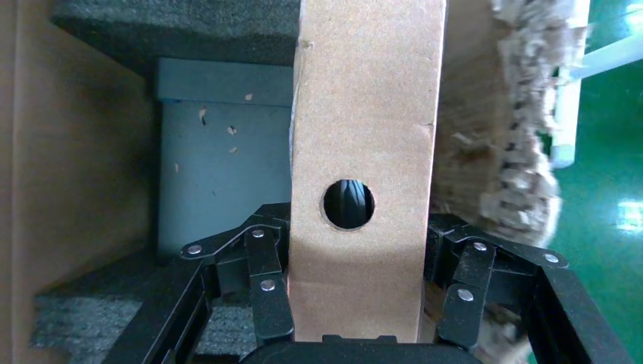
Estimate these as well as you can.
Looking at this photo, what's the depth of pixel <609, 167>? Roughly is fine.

35 cm

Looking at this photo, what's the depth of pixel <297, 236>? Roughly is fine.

12 cm

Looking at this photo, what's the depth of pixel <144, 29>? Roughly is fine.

26 cm

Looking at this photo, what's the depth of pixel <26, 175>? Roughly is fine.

24 cm

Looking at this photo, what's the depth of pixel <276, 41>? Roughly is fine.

27 cm

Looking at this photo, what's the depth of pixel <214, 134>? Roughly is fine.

34 cm

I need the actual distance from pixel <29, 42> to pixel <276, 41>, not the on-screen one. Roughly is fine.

18 cm

